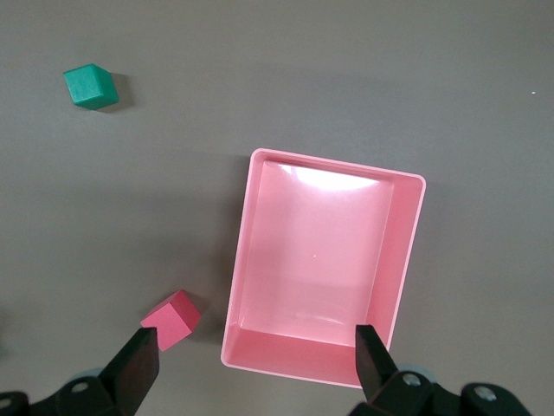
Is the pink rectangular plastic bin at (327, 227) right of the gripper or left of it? Right
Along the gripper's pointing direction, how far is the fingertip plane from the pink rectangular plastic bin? 39.3 cm
